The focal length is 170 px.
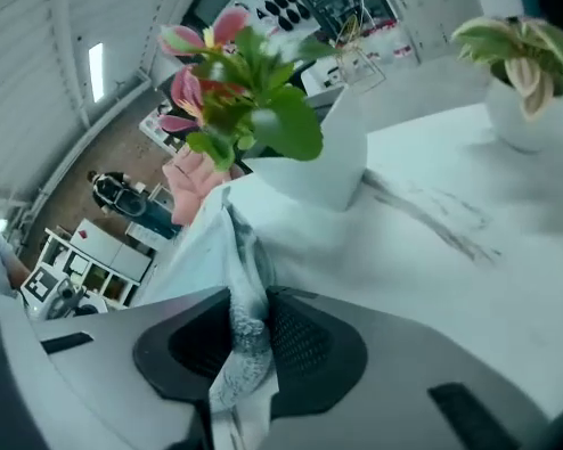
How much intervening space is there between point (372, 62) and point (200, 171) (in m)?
2.341

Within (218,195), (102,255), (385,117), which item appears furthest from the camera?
(102,255)

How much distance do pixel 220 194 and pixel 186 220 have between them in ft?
3.298

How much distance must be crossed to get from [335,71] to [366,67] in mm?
401

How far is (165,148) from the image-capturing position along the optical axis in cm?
303.3

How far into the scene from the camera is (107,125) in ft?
6.886

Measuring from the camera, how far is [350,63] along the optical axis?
5.073 ft

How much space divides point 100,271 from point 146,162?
93.78 inches

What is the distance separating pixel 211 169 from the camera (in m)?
1.350

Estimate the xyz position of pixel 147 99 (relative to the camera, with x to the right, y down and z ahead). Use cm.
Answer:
(-301.8, -285.1, 257.6)

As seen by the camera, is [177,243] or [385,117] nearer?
[385,117]

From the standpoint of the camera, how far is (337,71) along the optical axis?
1695mm

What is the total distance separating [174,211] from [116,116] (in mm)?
3572

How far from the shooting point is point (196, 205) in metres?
1.265

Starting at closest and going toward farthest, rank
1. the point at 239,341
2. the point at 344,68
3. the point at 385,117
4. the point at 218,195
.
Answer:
the point at 239,341
the point at 218,195
the point at 385,117
the point at 344,68

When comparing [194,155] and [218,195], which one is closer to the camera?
[218,195]

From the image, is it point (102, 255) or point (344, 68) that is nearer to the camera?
point (344, 68)

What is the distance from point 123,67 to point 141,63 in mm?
591

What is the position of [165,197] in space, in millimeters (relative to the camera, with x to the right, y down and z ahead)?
(-2371, -522, 3017)

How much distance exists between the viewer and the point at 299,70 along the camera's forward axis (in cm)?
63.3

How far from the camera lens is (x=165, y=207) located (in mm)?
3076

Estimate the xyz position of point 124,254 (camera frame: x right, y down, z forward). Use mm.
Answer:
(-2807, 638, 2379)

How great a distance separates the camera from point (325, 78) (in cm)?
190.4
